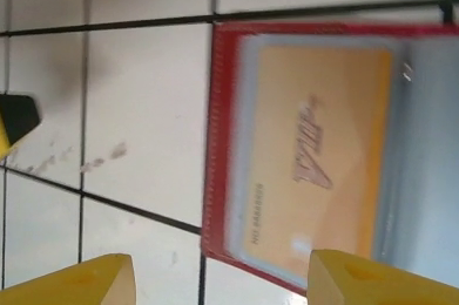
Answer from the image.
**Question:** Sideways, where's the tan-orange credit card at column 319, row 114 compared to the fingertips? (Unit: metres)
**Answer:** Approximately 0.037 metres right.

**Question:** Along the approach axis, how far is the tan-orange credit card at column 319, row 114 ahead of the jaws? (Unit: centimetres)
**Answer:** I'd say 8.1 centimetres.

